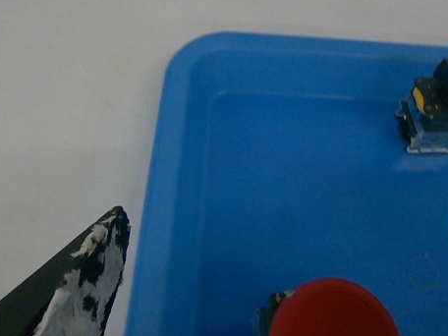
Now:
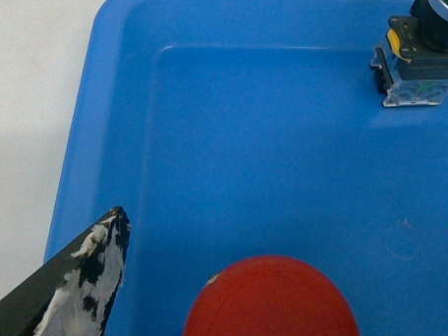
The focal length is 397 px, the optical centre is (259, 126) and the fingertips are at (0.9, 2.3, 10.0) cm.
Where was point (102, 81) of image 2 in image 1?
[176, 123]
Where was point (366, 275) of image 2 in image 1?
[393, 302]
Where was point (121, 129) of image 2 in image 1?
[188, 162]
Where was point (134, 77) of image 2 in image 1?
[196, 118]
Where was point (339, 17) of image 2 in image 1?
[369, 72]
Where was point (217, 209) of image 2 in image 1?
[265, 234]
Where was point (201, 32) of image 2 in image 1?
[250, 81]
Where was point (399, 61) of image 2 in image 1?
[422, 116]
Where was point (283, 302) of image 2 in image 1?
[344, 314]
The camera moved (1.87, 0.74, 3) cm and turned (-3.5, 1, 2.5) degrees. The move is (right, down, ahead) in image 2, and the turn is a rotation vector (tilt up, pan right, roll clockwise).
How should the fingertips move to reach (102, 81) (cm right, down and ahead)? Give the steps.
In image 1: (176, 123)
Lens distortion: small
With the camera's turn undone = (176, 123) rotated by (3.5, -1, -2.5) degrees = (168, 102)
Shift in x = 168 - 102 = 66 px
Pixels from centre = 168 - 259 = -91 px
Depth = (focal length · move right - pixels from centre · move ahead) / shift = (397 · 1.87 - (-91) · 3) / 66 = (742.39 - (-273)) / 66 = 1015.39 / 66 = 15.4 cm
Right of the camera = (x - centre x) · depth / focal length = (102 - 259) · 15.4 / 397 = -6.1 cm
Down from the camera = (y - centre y) · depth / focal length = (81 - 126) · 15.4 / 397 = -1.7 cm
Offset = (right, down, depth) - fingertips = (-6.1, -1.7, 15.4) - (0.9, 2.3, 10.0) = (-7.0, -4.0, 5.4) cm
Would closing now pinch that exact spot? no
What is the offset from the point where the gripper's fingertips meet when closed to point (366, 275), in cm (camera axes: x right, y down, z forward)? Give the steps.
In image 1: (393, 302)
Lens distortion: small
With the camera's turn undone = (393, 302) rotated by (3.5, -1, -2.5) degrees = (389, 267)
Shift in x = 389 - 366 = 23 px
Pixels from centre = 389 - 259 = 130 px
Depth = (focal length · move right - pixels from centre · move ahead) / shift = (397 · 1.87 - 130 · 3) / 23 = (742.39 - 390) / 23 = 352.39 / 23 = 15.3 cm
Right of the camera = (x - centre x) · depth / focal length = (366 - 259) · 15.3 / 397 = 4.1 cm
Down from the camera = (y - centre y) · depth / focal length = (275 - 126) · 15.3 / 397 = 5.7 cm
Offset = (right, down, depth) - fingertips = (4.1, 5.7, 15.3) - (0.9, 2.3, 10.0) = (3.2, 3.4, 5.3) cm
Would closing now pinch that exact spot? no
